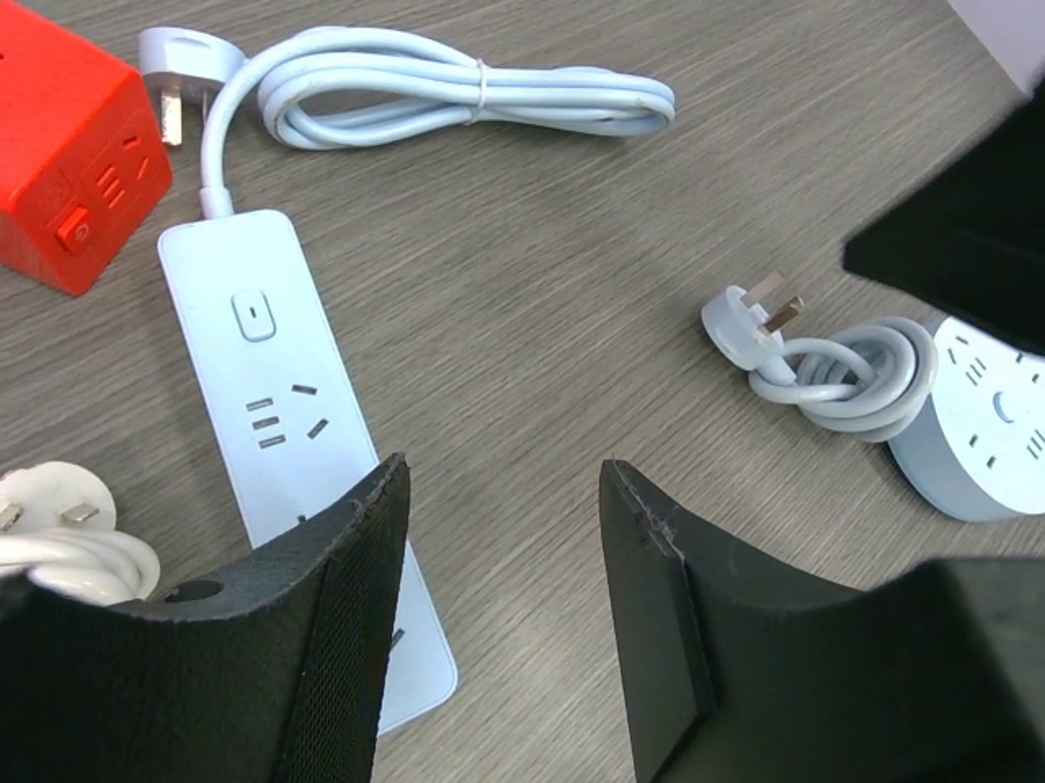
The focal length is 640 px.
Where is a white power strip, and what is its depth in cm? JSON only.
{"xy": [296, 444], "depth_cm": 20.1}
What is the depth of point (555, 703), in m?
0.23
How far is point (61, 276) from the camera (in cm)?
20.6
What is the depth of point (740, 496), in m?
0.28
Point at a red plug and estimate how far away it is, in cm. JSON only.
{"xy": [85, 167], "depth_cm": 19.2}
